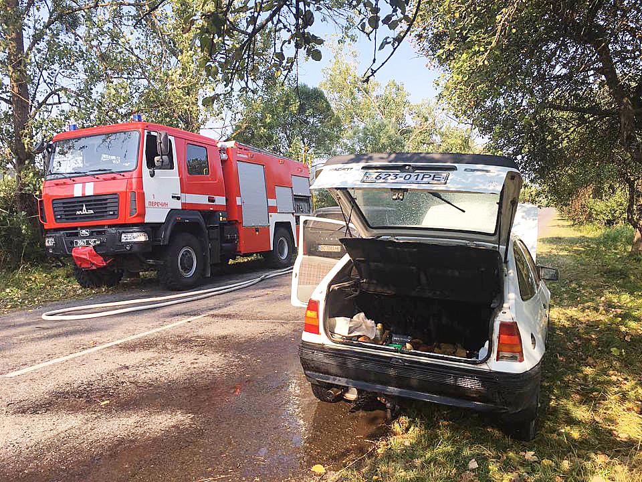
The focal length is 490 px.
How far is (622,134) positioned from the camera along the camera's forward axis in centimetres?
736

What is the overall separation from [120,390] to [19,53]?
37.4ft

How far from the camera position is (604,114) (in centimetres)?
813

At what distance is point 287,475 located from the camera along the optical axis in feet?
10.0

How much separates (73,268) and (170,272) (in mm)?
2741

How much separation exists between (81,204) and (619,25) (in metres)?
9.03

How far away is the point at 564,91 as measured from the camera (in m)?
8.30

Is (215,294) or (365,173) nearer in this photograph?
(365,173)

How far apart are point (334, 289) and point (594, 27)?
5.55 metres

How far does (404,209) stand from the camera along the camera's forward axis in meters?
4.29

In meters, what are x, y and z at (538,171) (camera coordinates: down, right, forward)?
(-1.34, 4.18, 9.32)

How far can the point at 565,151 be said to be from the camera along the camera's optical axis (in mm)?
9328

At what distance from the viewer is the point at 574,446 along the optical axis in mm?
3436

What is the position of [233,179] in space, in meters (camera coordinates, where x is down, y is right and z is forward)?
(-1.45, -2.09, 11.54)

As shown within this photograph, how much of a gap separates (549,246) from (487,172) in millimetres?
15761

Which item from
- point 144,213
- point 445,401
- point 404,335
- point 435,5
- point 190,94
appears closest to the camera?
point 445,401

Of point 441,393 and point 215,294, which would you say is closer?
point 441,393

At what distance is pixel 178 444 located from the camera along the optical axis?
11.3 feet

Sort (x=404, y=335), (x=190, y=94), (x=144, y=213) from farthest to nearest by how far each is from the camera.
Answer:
(x=190, y=94) → (x=144, y=213) → (x=404, y=335)

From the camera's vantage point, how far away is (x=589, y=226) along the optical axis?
2319 centimetres

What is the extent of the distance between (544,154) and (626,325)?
378 centimetres

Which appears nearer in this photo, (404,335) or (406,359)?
(406,359)

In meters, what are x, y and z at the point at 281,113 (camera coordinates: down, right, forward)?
(-7.07, -2.21, 26.95)
